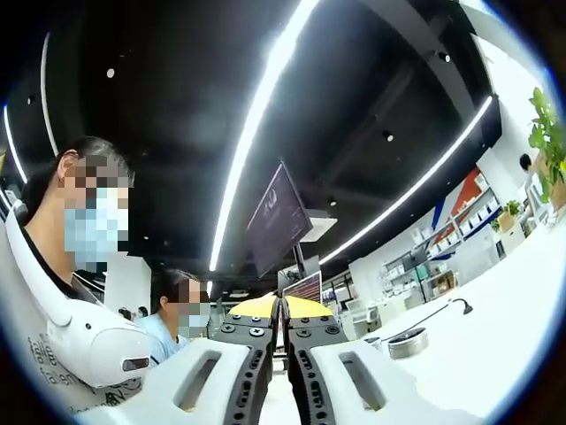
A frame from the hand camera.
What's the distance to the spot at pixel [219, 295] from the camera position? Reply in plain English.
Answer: 5.02 meters from the camera.
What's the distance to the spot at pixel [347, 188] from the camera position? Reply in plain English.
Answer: 3.00 meters from the camera.
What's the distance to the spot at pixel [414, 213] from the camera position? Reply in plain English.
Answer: 4.11 meters from the camera.
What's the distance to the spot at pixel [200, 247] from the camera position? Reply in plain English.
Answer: 3.76 meters from the camera.
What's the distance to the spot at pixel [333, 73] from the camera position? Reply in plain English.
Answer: 1.53 meters from the camera.
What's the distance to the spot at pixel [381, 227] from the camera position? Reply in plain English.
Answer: 4.31 meters from the camera.
